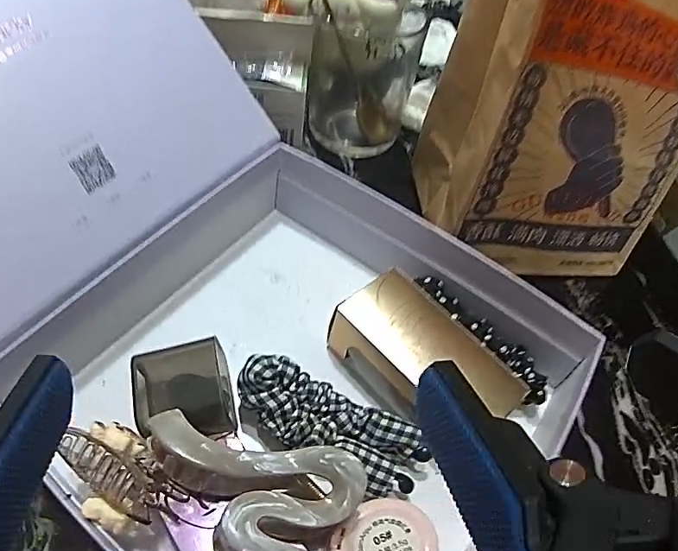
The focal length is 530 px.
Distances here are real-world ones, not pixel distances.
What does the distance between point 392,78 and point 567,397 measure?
277mm

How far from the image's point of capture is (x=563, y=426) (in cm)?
23.0

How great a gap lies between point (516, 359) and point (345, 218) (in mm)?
130

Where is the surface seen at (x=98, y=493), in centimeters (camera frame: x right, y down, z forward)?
(-9.5, 9.4, 19.1)

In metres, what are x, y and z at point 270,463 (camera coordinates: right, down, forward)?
(-0.025, 0.077, 0.206)

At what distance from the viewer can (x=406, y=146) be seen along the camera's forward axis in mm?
420

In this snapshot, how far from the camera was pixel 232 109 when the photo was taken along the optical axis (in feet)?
0.955

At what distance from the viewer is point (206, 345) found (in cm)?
24.2

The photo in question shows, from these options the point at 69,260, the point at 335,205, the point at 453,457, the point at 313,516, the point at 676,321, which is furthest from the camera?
the point at 676,321

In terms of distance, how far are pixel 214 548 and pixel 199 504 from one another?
0.083 ft

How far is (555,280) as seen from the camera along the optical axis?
355 millimetres

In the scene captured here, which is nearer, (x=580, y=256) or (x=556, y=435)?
(x=556, y=435)

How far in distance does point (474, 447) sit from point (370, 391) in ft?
0.631

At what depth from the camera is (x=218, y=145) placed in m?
0.283

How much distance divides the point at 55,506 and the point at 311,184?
232mm

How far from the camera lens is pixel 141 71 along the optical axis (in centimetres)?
25.6

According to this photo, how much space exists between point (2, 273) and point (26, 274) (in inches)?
0.46

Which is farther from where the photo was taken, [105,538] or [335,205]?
[335,205]

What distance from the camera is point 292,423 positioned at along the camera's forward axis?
0.241 meters

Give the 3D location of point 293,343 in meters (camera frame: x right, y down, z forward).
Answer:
(-0.025, 0.038, 0.293)

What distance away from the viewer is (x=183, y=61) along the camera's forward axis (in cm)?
27.3

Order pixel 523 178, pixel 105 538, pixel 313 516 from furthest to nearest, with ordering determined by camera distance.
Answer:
pixel 523 178
pixel 313 516
pixel 105 538

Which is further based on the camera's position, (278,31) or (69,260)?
(278,31)
